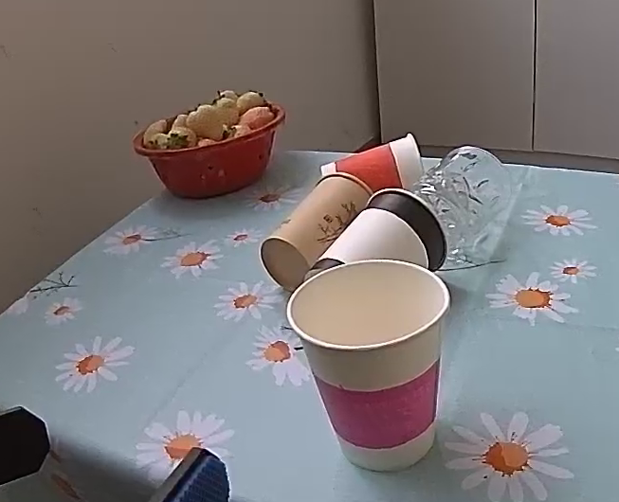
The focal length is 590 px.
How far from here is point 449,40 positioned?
167.0 cm

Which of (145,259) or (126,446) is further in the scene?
(145,259)

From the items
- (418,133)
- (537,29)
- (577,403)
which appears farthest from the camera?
(418,133)

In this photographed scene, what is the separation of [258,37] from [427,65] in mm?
668

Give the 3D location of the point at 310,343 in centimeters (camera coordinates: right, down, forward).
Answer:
(0.0, 4.0, 25.1)

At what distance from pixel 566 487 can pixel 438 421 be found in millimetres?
83

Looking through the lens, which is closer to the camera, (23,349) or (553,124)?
(23,349)

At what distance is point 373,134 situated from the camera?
194.5 cm

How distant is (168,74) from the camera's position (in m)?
1.060

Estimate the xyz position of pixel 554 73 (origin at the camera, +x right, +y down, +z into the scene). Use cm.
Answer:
(69.8, -54.3, 156.3)

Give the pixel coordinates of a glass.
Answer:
(468, 206)

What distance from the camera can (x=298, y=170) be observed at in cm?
70.8

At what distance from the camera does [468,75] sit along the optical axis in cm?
169.2

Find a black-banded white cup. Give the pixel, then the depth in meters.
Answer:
[391,235], 0.397 meters

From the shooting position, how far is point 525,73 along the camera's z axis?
1.604 metres

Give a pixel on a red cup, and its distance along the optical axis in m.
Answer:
[372,161], 0.534 m

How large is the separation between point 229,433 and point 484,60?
158.6 cm

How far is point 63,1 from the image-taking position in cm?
80.1

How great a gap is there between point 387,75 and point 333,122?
288 millimetres

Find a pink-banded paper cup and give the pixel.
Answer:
(374,363)

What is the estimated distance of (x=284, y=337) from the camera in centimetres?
41.1

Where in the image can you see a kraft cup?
(313,232)
